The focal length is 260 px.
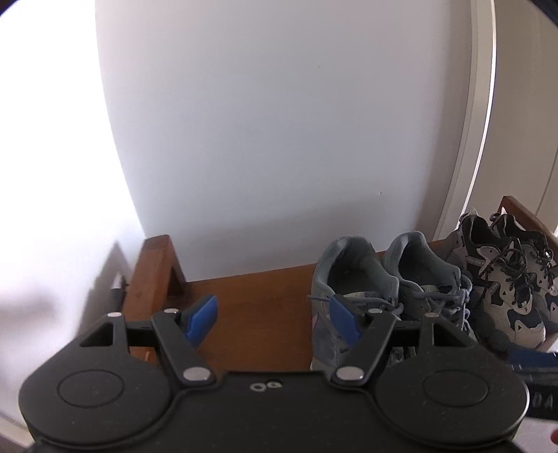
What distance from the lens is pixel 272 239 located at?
46.8 cm

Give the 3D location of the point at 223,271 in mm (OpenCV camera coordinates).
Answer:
(-108, 63, 499)

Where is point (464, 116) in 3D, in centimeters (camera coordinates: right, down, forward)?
(34.5, -22.9, 35.3)

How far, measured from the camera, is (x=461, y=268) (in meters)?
0.318

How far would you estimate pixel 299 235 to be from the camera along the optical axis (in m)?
0.471

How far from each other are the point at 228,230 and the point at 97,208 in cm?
22.5

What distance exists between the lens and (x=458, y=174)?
42.3 cm

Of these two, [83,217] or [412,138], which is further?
[412,138]

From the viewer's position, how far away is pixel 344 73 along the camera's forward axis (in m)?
0.302

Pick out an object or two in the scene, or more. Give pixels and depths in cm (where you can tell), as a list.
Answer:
- grey-blue sneakers [384, 289]
- white wall [279, 139]: 35.4 cm

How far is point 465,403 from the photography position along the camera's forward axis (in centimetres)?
4.1

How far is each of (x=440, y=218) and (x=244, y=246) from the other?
1.388ft

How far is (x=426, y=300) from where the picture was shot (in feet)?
0.738

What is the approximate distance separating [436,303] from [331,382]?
8.57 inches

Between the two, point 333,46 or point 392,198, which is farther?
point 392,198

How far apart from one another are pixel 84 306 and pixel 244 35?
369 millimetres

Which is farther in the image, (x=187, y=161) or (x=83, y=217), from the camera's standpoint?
(x=187, y=161)

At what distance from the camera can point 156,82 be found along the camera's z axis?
10.58 inches
